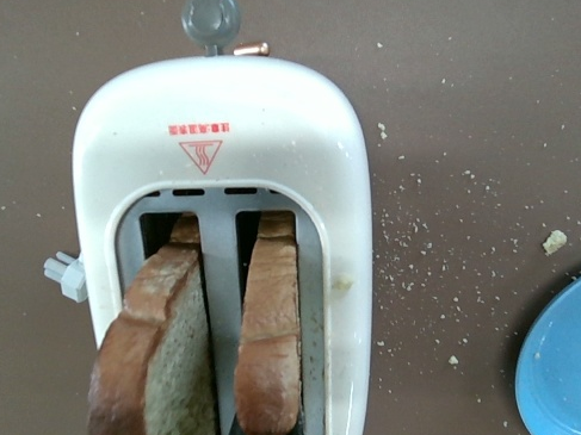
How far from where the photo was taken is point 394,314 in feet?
1.204

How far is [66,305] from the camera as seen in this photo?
1.265 ft

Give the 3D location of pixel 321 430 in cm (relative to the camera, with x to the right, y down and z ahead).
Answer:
(1.5, 10.2, 21.3)

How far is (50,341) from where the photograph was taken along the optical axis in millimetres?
396

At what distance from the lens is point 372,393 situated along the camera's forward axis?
38.6cm

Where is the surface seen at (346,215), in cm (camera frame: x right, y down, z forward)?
(2.3, -0.1, 18.8)

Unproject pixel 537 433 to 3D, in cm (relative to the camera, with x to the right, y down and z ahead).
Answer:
(20.0, 17.5, 35.6)

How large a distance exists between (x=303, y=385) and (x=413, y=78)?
22.4cm

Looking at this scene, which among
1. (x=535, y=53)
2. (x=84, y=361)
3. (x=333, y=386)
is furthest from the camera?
(x=84, y=361)

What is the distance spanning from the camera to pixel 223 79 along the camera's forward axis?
180mm

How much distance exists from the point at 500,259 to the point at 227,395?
0.788 ft

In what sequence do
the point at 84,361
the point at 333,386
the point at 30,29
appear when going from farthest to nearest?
the point at 84,361 → the point at 30,29 → the point at 333,386

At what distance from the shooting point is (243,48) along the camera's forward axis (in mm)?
325

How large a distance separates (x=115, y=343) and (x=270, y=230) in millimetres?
78

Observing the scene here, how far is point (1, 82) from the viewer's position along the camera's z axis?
34.7 centimetres

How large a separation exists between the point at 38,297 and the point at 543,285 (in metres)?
0.410

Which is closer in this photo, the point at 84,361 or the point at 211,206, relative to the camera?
the point at 211,206

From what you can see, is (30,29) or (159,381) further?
(30,29)

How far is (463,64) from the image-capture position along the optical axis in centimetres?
32.1

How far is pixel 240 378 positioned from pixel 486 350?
29.9cm

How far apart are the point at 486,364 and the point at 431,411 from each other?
0.208 feet

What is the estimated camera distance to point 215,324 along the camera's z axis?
20.8cm

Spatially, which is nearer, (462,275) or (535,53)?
(535,53)
